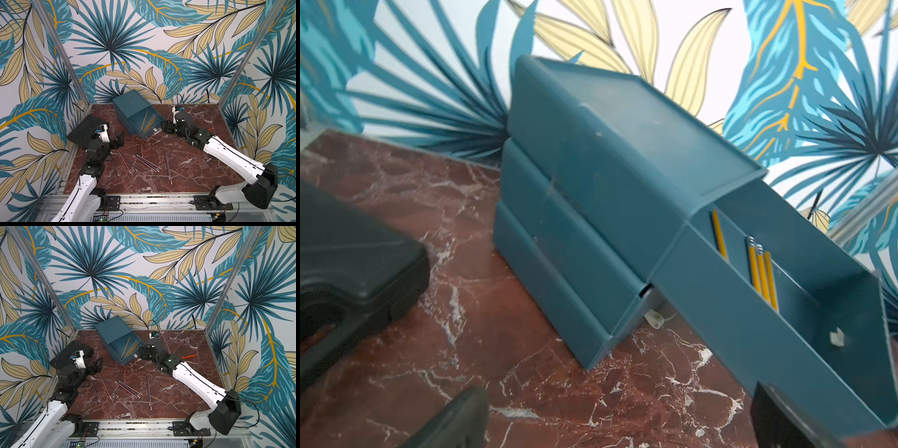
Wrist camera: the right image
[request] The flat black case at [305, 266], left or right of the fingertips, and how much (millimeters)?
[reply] 242mm left, approximately.
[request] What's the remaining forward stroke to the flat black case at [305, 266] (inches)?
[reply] Roughly 4.8in.
